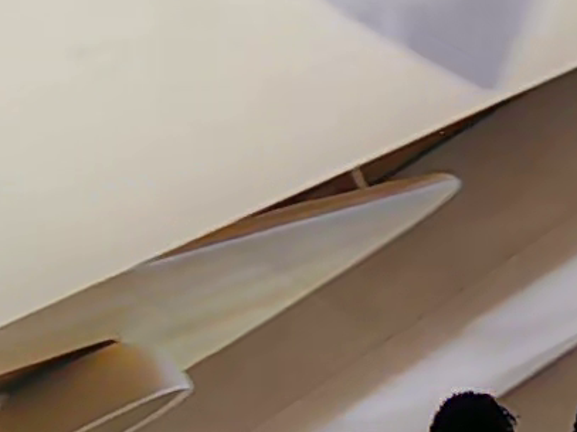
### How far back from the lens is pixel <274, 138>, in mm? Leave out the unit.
398

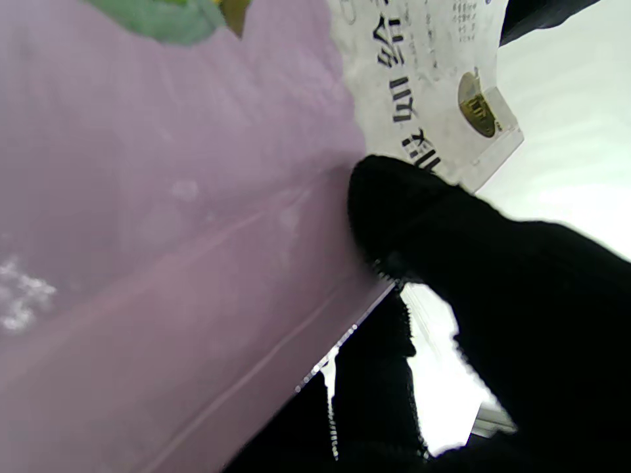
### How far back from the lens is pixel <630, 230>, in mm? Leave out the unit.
1099

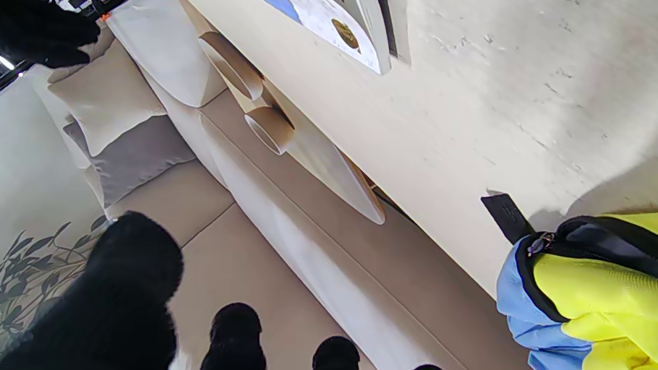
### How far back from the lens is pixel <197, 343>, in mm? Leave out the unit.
565

